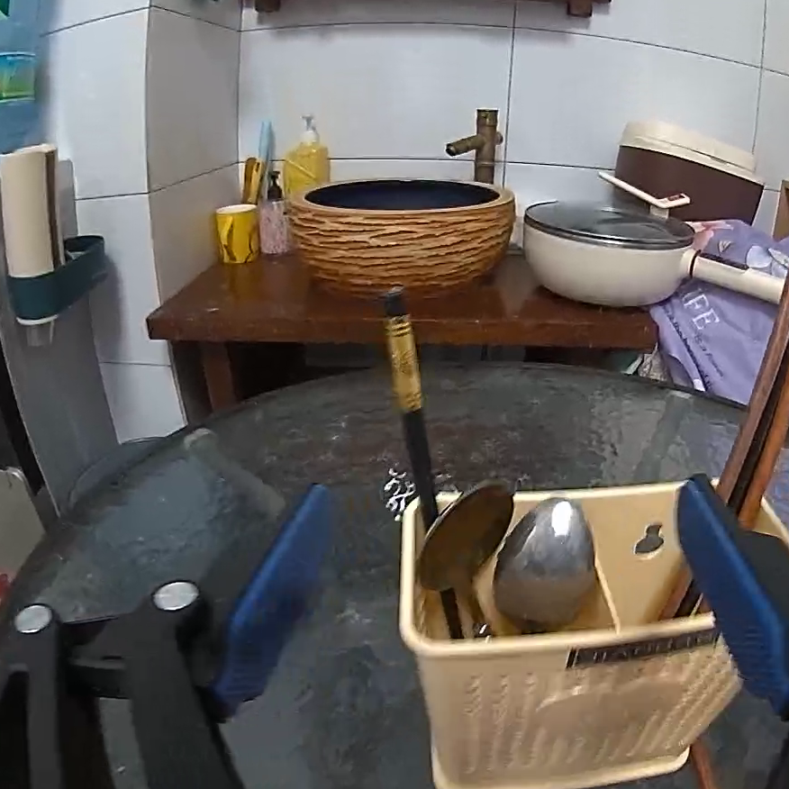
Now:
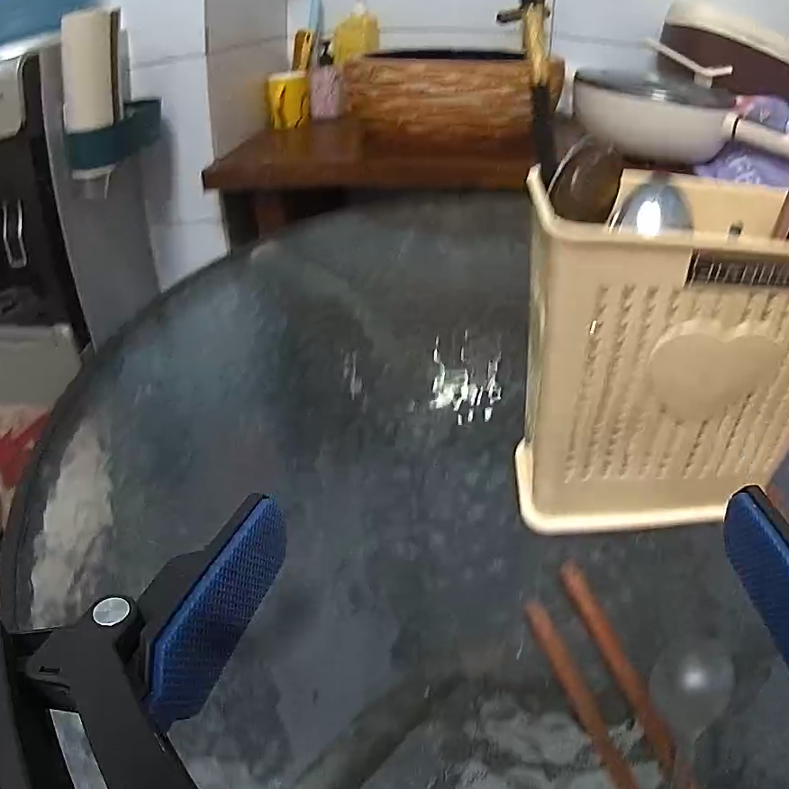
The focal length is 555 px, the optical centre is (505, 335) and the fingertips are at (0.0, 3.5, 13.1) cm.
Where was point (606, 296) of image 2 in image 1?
[483, 678]
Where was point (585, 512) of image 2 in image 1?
[499, 784]
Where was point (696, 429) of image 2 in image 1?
[598, 738]
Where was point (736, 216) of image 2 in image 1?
[649, 522]
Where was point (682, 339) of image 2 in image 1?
[570, 698]
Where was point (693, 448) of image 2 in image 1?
[599, 745]
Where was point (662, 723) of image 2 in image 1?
out of view
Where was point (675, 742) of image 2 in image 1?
out of view
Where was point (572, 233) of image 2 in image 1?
[436, 648]
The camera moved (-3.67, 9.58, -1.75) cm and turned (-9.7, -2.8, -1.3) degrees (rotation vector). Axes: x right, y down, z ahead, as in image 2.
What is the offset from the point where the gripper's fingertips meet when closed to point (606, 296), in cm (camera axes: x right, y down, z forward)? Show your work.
Match in image 1: (483, 678)
Lens distortion: too large to triangulate
Depth ≈ 18.5 cm
Right of the camera = (x - centre x) × depth / focal length = (606 - 505) × 18.5 / 555 = 3.4 cm
Down from the camera = (y - centre y) × depth / focal length = (296 - 335) × 18.5 / 555 = -1.3 cm
From the fingertips = (right, down, depth) - fingertips = (3.4, -1.3, 18.5) - (0.0, 3.5, 13.1) = (3.4, -4.8, 5.4) cm
Between the fingers? no
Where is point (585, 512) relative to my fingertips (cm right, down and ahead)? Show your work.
Match in image 1: (499, 784)
Lens distortion: too large to triangulate
Depth ≈ 25.7 cm
Right of the camera ≈ 3.9 cm
Down from the camera ≈ 8.6 cm
From the fingertips = (right, down, depth) - fingertips = (3.9, 8.6, 25.7) - (0.0, 3.5, 13.1) = (3.9, 5.1, 12.6) cm
Between the fingers? no
